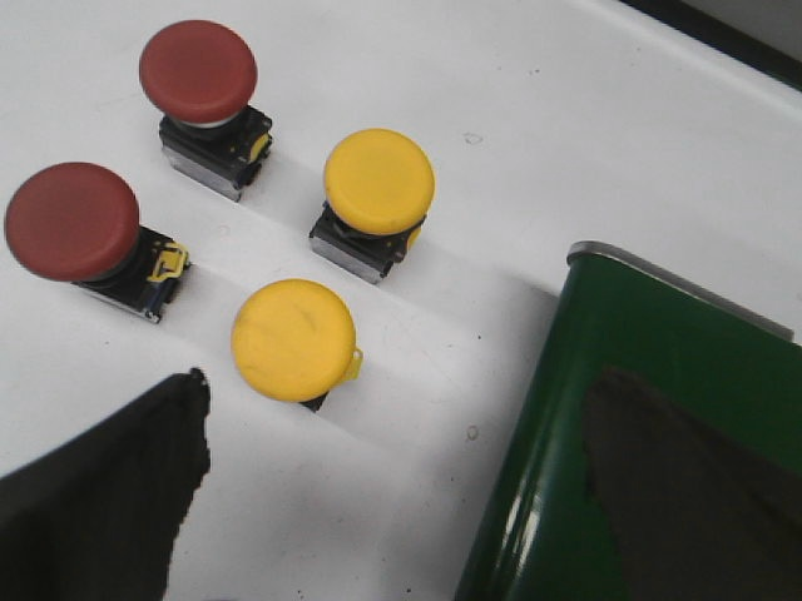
[request] If the red button at (73, 215) should be pushed toward the yellow button at (380, 175), do the fingers go on its right or left side in the camera image?
[reply] left
[request] Which direction, as seen by the camera, would carry the red button at (73, 215) away from the yellow button at (380, 175) rather than toward it: left or right?
[reply] left
